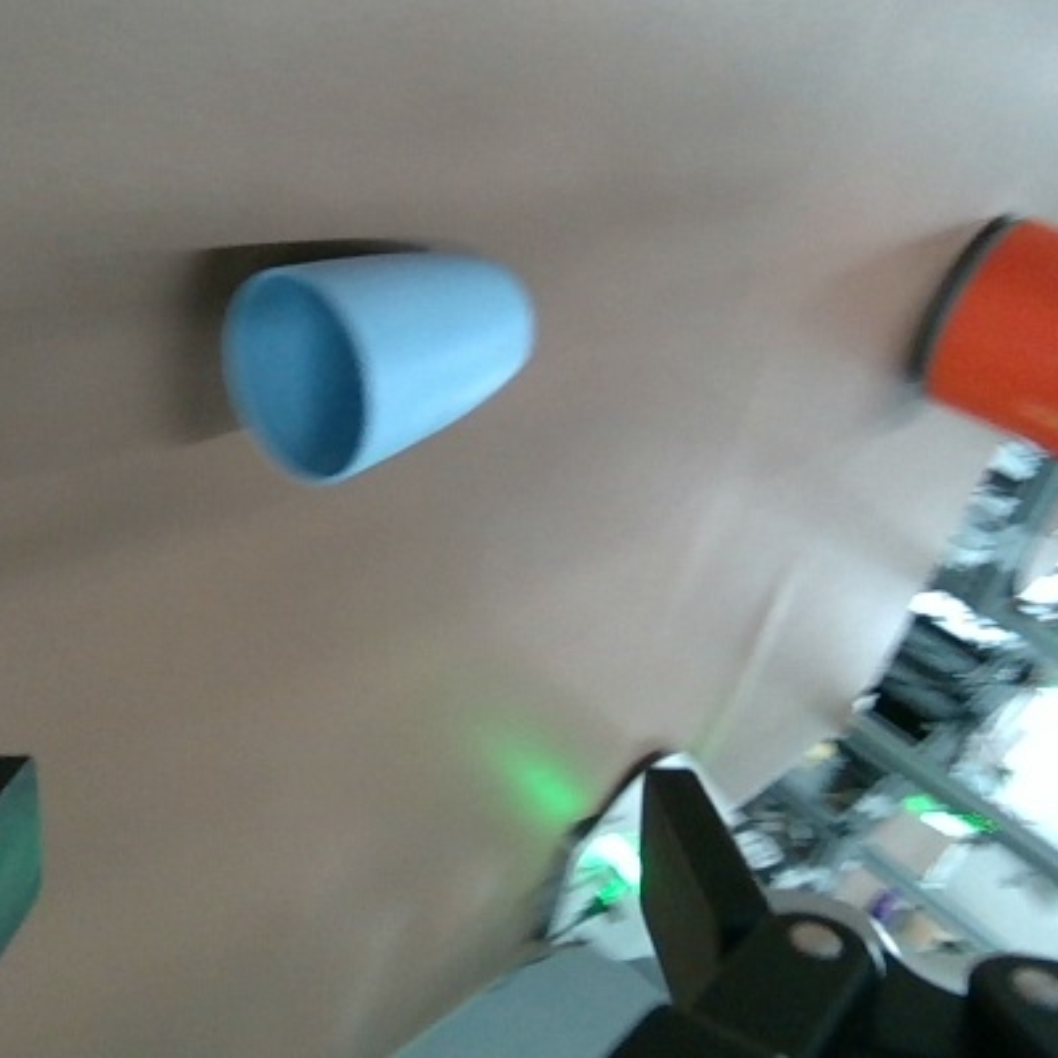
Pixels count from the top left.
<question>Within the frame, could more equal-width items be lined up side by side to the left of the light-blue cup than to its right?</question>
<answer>no</answer>
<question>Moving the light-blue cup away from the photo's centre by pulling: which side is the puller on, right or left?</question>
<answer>left</answer>
